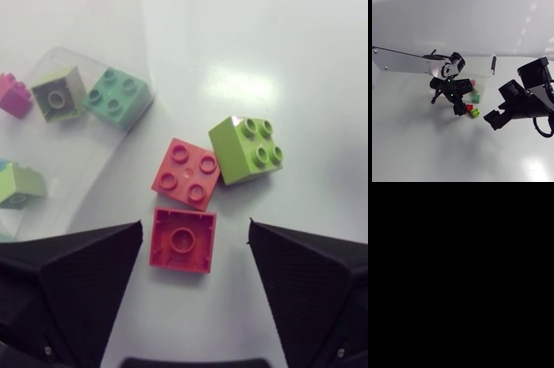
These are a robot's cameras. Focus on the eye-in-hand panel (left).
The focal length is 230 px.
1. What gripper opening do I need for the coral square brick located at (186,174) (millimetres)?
Close to 32 millimetres.
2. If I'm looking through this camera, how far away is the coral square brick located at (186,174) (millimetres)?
Around 124 millimetres.
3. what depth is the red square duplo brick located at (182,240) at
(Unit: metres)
0.119 metres.
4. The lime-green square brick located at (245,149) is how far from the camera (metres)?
Its depth is about 0.111 metres.
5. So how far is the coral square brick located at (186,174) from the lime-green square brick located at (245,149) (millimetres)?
Estimated: 34 millimetres.
